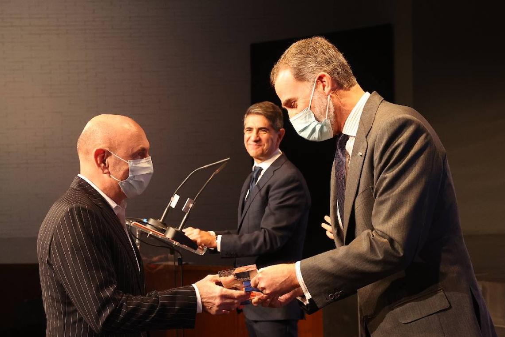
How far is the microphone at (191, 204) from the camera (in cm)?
284.0
